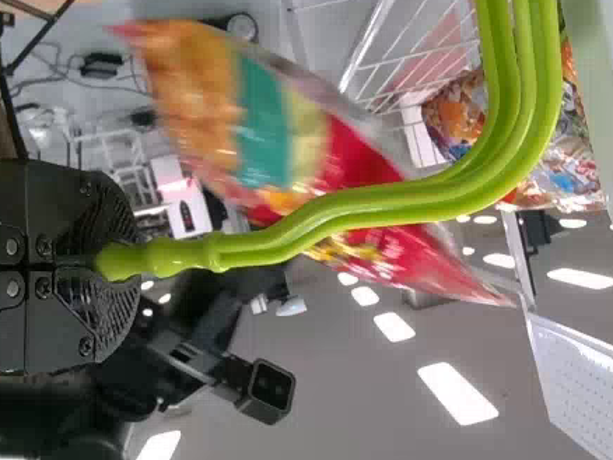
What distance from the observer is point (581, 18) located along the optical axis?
5.69 inches

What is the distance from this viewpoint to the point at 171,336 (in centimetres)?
43.0

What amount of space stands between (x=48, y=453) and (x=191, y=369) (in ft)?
0.564

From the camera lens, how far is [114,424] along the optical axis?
0.518 metres

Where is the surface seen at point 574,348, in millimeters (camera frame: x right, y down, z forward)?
(351, 156, 697)

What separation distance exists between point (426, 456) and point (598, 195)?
2.758 metres

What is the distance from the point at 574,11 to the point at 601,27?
0.037 feet

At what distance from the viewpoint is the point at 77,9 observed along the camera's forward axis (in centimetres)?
236.3

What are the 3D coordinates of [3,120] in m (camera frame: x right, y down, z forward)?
(-0.828, -0.297, 1.544)

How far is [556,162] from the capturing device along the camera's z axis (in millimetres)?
547

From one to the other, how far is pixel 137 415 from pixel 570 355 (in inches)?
21.56

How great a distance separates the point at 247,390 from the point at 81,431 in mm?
158

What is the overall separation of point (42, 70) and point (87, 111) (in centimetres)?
85.1

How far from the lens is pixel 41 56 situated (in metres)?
2.683

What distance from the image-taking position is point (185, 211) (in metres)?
6.319

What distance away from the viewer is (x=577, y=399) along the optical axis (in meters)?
0.718

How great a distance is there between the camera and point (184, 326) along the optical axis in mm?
426

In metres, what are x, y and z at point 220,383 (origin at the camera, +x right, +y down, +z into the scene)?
(-0.078, 0.141, 0.496)
